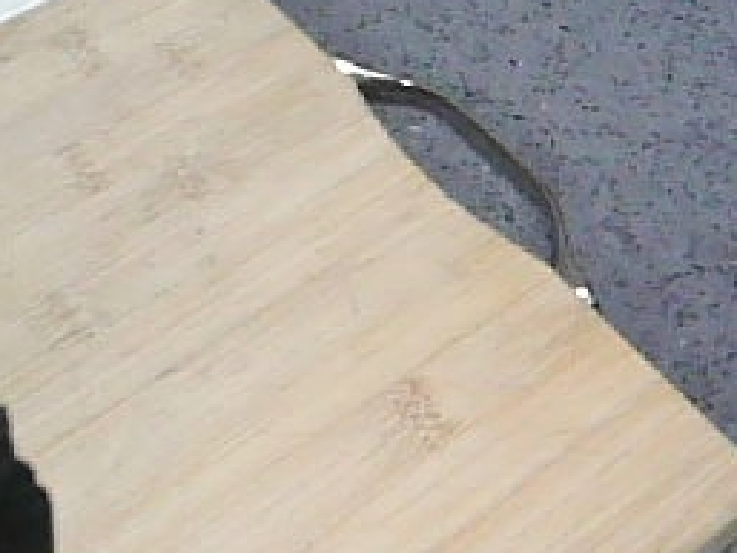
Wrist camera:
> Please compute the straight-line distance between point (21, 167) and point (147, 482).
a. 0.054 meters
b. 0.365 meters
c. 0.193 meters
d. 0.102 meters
d
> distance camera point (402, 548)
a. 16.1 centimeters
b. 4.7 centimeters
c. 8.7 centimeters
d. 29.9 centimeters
d
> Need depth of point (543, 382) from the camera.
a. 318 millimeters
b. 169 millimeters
a
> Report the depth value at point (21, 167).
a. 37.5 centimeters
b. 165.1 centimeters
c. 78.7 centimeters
a
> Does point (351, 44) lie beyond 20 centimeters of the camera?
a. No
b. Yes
b
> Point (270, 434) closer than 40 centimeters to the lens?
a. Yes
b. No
a
